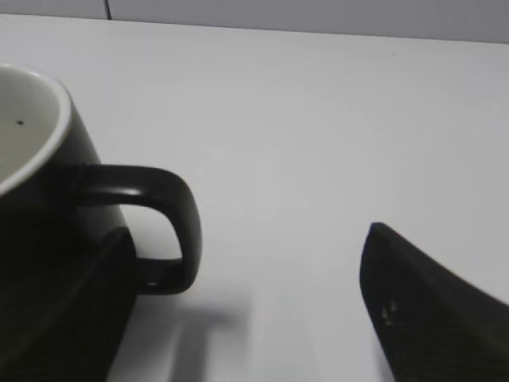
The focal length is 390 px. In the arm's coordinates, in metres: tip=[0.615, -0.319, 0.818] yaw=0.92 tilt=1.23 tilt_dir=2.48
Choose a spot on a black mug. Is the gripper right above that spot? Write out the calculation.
Black mug: pixel (67, 248)
Going straight down, the gripper lands at: (250, 327)
Gap right in the image: about -0.052 m
Gap up in the image: about -0.003 m
Image right, in the arm's axes = (cos(yaw), sin(yaw)) = (cos(0.92), sin(0.92)) = (0.606, 0.796)
Image up, in the arm's axes = (-sin(yaw), cos(yaw)) = (-0.796, 0.606)
Move = gap right * image right + gap up * image up = -0.052 * (0.606, 0.796) + (-0.003) * (-0.796, 0.606) = (-0.029, -0.043) m
Goal = tip + move = (0.615, -0.319) + (-0.029, -0.043) = (0.586, -0.362) m
Distance to move = sqrt((-0.029)^2 + (-0.043)^2) = 0.052 m
Lined up (within 0.02 m)? 0.052 >= 0.02, so no
